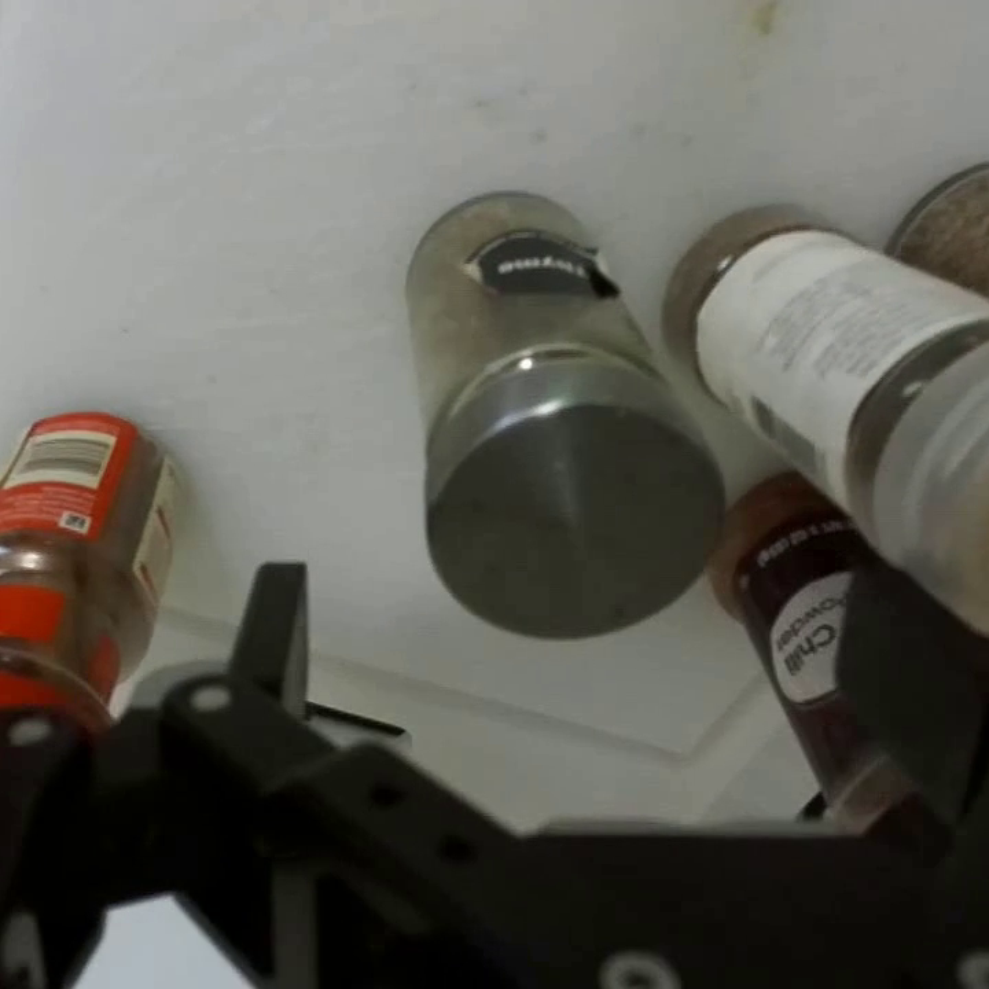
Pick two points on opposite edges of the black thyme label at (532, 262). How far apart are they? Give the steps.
Real span ≈ 2.4 cm
Opposite edges: (467, 259), (601, 266)
Apparent span = √((601 − 467)² + (266 − 259)²) = 134 px
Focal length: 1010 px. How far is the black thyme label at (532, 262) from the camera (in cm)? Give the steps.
Depth = focal length × real span ÷ apparent span = 1010 × 2.4 ÷ 134 = 18.1 cm
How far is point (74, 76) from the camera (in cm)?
20.3
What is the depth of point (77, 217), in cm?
21.9
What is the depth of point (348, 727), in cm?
31.2
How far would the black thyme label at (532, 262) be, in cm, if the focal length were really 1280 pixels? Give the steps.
Depth = focal length × real span ÷ apparent span = 1280 × 2.4 ÷ 134 = 22.9 cm
